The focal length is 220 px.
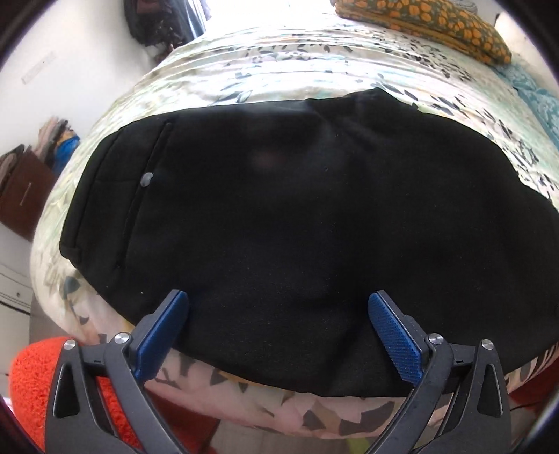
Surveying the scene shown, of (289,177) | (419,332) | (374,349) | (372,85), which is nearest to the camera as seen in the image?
(419,332)

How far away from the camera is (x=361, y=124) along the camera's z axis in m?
0.159

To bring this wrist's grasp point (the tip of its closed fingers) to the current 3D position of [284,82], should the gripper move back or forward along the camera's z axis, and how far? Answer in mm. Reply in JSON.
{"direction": "forward", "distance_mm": 117}

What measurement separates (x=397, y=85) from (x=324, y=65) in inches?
4.85

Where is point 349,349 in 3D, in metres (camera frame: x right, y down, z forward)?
(0.036, 0.058, 0.090)

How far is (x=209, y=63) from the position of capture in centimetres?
35.2

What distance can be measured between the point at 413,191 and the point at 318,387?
133 mm

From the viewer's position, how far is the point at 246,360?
0.301ft

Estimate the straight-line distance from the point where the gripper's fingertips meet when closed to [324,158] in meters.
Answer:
0.091

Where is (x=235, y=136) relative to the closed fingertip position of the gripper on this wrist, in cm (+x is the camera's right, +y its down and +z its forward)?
(-2.9, -10.3, 1.4)

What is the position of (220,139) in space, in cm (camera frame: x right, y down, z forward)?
(-4.1, -6.7, 14.3)

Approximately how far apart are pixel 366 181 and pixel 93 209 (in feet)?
0.707

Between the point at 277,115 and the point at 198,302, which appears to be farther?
the point at 277,115

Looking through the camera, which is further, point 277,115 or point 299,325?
point 277,115

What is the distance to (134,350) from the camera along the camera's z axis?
0.057m

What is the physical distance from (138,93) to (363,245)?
569 mm

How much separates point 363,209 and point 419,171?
0.207ft

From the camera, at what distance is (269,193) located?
0.427 feet

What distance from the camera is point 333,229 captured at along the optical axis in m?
0.118

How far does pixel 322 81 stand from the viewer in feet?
0.775

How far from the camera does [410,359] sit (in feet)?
0.194

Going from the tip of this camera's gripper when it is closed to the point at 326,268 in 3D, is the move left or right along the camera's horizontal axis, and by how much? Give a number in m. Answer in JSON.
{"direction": "right", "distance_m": 0.026}

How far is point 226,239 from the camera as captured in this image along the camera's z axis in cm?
12.1

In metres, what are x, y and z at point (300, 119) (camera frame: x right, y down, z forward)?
(0.019, -0.088, 0.154)

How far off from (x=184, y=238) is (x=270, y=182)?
0.208 ft

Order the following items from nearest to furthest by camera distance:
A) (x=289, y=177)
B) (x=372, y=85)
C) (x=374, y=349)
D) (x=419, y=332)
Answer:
(x=419, y=332) < (x=374, y=349) < (x=289, y=177) < (x=372, y=85)
